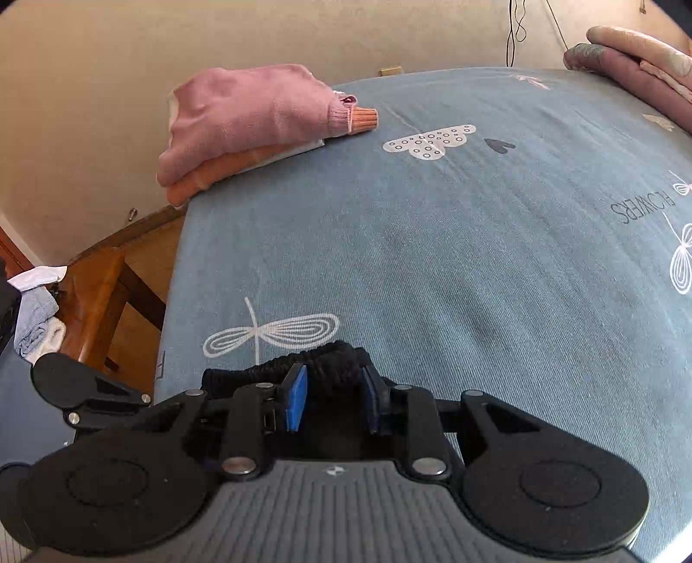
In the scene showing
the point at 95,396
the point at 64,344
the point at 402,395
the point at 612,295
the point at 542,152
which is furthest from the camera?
the point at 64,344

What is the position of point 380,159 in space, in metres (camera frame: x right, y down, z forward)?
(0.049, -0.169, 0.368)

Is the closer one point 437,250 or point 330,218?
point 437,250

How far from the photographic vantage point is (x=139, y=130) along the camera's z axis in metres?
0.977

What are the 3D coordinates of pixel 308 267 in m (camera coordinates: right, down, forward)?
(-0.029, -0.027, 0.291)

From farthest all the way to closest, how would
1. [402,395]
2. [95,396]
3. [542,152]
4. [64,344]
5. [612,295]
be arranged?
[64,344]
[542,152]
[612,295]
[95,396]
[402,395]

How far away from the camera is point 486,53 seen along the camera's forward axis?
0.931 m

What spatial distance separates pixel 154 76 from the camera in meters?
0.823

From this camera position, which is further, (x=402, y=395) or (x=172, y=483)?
(x=402, y=395)

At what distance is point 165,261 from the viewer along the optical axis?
3.944 feet

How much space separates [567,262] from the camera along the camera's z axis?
226 mm

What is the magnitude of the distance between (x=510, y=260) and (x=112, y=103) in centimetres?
138.8

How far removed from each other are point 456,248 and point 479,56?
125.3 cm

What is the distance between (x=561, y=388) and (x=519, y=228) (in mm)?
151

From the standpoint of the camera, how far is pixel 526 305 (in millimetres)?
216

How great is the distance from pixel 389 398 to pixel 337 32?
48.62 inches

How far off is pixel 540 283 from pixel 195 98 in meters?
0.533

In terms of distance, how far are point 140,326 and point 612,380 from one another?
132.1 centimetres

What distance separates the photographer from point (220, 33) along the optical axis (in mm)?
773

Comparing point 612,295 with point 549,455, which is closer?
point 549,455

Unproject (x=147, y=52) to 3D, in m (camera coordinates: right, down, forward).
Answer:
(-0.685, -0.868, 0.734)

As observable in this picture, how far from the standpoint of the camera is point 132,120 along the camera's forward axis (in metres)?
0.932

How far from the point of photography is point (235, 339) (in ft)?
0.876
